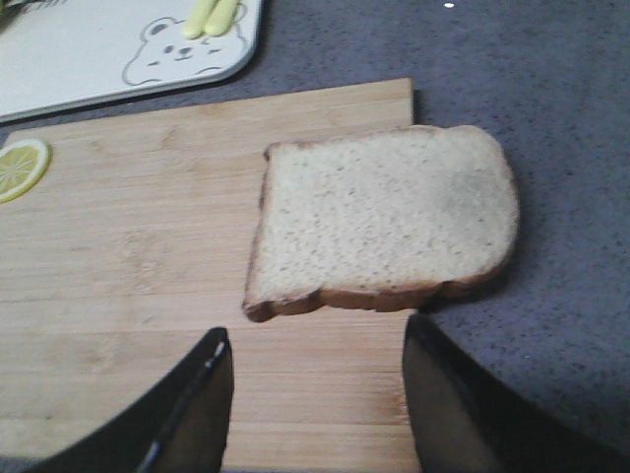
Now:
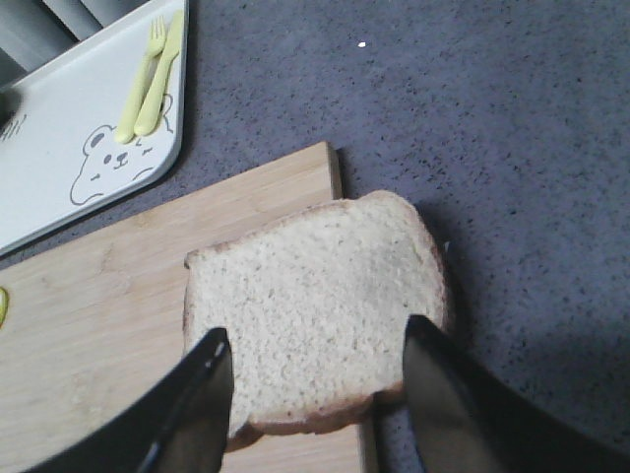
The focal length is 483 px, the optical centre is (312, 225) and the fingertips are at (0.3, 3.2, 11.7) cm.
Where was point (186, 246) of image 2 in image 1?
[257, 142]
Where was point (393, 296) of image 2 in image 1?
[471, 212]
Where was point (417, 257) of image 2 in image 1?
[497, 185]
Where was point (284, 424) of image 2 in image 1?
[356, 294]
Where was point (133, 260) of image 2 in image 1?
[198, 144]
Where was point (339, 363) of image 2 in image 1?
[413, 255]
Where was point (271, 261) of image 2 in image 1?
[354, 165]
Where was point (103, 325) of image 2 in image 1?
[162, 195]
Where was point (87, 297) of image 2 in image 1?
[144, 167]
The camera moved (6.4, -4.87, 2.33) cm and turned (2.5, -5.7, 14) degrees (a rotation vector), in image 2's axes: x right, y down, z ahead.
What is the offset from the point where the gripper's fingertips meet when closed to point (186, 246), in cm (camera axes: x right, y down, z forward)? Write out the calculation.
Same point in image 1: (257, 142)
Lens distortion: small
Without the rotation = (257, 142) rotated by (-2.5, 5.7, -14) degrees = (289, 174)
Disparity in x = 289 − 186 = 103 px
Pixels from centre = 289 − 312 = -23 px
Depth = (focal length × move right − pixels from centre × move ahead) / disparity = (483 × 6.4 − (-23) × 2.33) / 103 = (3091.2 − (-53.59)) / 103 = 3144.79 / 103 = 30.5 cm
Right of the camera = (x − centre x) × depth / focal length = (186 − 312) × 30.5 / 483 = -8.0 cm
Down from the camera = (y − centre y) × depth / focal length = (246 − 225) × 30.5 / 483 = 1.3 cm
Offset = (right, down, depth) − fingertips = (-8.0, 1.3, 30.5) − (0.3, 3.2, 11.7) = (-8.3, -1.9, 18.8) cm
Would closing now pinch that exact spot? no
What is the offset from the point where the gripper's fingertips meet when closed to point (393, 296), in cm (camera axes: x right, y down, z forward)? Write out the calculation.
Same point in image 1: (471, 212)
Lens distortion: small
Without the rotation = (471, 212) rotated by (-2.5, 5.7, -14) degrees = (520, 187)
Disparity in x = 520 − 393 = 127 px
Pixels from centre = 520 − 312 = 208 px
Depth = (focal length × move right − pixels from centre × move ahead) / disparity = (483 × 6.4 − 208 × 2.33) / 127 = (3091.2 − 484.64) / 127 = 2606.56 / 127 = 20.5 cm
Right of the camera = (x − centre x) × depth / focal length = (393 − 312) × 20.5 / 483 = 3.4 cm
Down from the camera = (y − centre y) × depth / focal length = (296 − 225) × 20.5 / 483 = 3.0 cm
Offset = (right, down, depth) − fingertips = (3.4, 3.0, 20.5) − (0.3, 3.2, 11.7) = (3.1, -0.2, 8.8) cm
Would closing now pinch that exact spot? no
